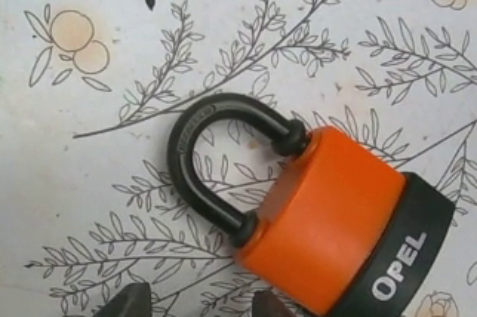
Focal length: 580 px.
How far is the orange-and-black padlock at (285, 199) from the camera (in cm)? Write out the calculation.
Physical size ≈ 7.2 cm
Edge pixels: (172, 132), (421, 281)
Size in the image = √((421 − 172)² + (281 − 132)²) = 290 px
Depth = focal length × physical size / size in the image = 580 × 7.2 / 290 = 14.4 cm
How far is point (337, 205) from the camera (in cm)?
14.0
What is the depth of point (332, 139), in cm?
14.3
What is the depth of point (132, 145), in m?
0.146
